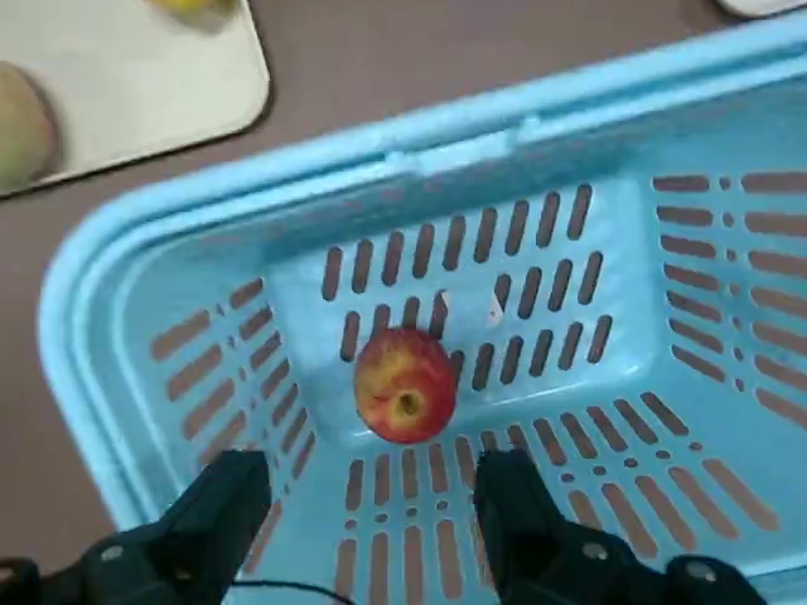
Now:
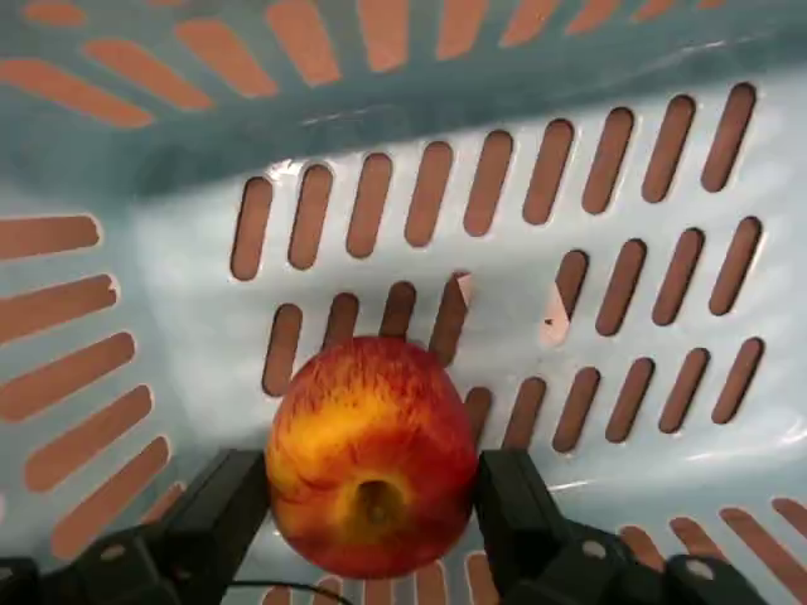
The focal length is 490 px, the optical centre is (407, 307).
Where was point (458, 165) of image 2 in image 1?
[437, 235]
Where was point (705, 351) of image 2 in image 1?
[579, 323]
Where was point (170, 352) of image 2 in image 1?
[293, 340]
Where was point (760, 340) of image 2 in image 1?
[609, 316]
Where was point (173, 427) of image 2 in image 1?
[299, 378]
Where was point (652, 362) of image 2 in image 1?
[550, 331]
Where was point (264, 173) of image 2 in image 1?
[337, 245]
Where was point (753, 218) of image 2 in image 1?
[597, 252]
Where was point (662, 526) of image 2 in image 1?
[556, 417]
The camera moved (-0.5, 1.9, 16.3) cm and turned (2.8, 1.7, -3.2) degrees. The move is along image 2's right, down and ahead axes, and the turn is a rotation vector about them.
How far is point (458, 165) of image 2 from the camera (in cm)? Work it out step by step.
Match in image 1: (437, 235)
Lens distortion: small
With the camera's turn undone = (437, 235) rotated by (-2.8, -1.7, 3.2) degrees = (426, 261)
Parallax in y = 261 - 165 = 96 px
Pixels from centre = 261 - 307 = -46 px
Depth = (focal length × move down - pixels from centre × move ahead) / parallax = (490 × 1.9 - (-46) × 16.3) / 96 = (931 - (-749.8)) / 96 = 1680.8 / 96 = 17.5 cm
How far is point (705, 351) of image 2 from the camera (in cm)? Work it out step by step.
Match in image 1: (579, 323)
Lens distortion: small
With the camera's turn undone = (579, 323) rotated by (-2.8, -1.7, 3.2) degrees = (562, 356)
Parallax in x = 562 - 705 = -143 px
Pixels from centre = 562 - 407 = 155 px
Depth = (focal length × move right - pixels from centre × move ahead) / parallax = (490 × (-0.5) - 155 × 16.3) / (-143) = (-245 - 2526.5) / (-143) = -2771.5 / (-143) = 19.4 cm
